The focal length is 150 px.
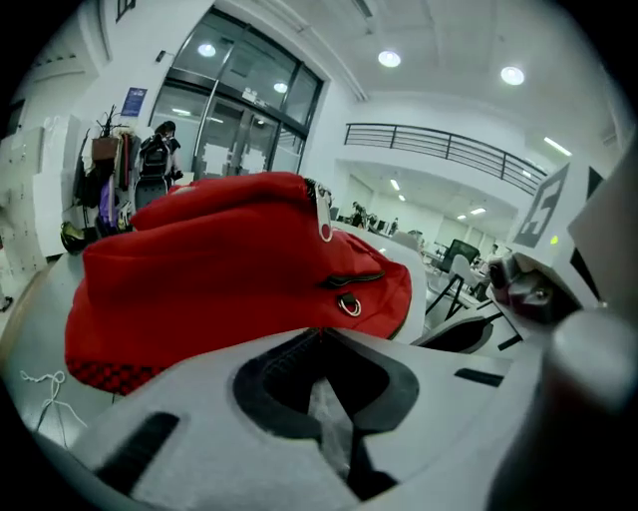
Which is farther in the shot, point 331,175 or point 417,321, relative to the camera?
point 331,175

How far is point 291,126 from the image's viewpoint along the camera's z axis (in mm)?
3066

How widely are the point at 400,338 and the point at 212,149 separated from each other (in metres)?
3.540

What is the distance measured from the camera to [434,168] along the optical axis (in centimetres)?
292.4

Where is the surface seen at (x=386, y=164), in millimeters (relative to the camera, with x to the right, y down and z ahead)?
(1845, -2504, 3578)

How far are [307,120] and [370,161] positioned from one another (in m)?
2.136

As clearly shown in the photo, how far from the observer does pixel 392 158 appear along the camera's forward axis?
3465 millimetres

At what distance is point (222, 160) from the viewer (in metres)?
2.366

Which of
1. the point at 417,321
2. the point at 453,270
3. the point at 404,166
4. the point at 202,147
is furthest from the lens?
the point at 404,166

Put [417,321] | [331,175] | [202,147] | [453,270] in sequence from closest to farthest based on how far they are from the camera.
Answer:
1. [417,321]
2. [453,270]
3. [202,147]
4. [331,175]

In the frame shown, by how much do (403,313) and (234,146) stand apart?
11.979 ft

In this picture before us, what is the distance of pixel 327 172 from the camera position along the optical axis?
171.88 inches

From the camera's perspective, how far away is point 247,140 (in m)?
2.532

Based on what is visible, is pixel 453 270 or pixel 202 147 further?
pixel 202 147

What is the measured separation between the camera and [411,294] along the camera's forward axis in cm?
22.3

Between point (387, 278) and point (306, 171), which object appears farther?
point (306, 171)

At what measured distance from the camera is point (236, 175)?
2.735m

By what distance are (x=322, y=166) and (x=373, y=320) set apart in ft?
15.702

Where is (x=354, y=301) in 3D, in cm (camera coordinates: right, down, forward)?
(4.1, 5.5, 16.8)

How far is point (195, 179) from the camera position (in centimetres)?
212.7

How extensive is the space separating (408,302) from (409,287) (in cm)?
4.2

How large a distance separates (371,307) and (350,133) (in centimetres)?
567.4

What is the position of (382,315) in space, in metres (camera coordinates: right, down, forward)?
(0.079, 0.076, 0.172)
